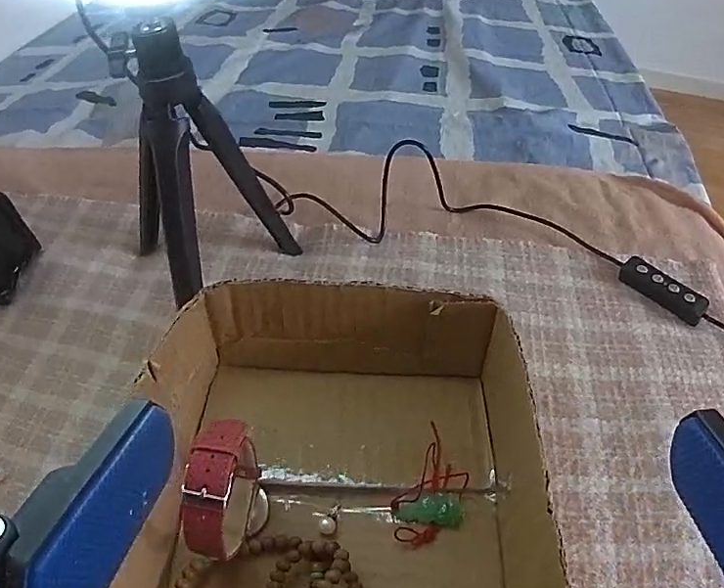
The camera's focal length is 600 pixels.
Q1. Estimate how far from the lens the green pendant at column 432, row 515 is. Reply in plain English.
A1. Looking through the camera, the green pendant at column 432, row 515 is about 27.5cm away.

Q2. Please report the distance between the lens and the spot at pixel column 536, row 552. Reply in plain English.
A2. The distance between the lens and the spot at pixel column 536, row 552 is 22.4cm.

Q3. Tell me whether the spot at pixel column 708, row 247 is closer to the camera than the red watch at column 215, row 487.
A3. No

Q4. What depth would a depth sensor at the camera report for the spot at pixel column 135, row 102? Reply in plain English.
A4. The z-distance from the camera to the spot at pixel column 135, row 102 is 63.8cm.

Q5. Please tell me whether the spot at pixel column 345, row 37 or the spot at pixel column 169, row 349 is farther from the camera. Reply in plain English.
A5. Ranking the spot at pixel column 345, row 37 and the spot at pixel column 169, row 349 by depth, the farther comes out as the spot at pixel column 345, row 37.

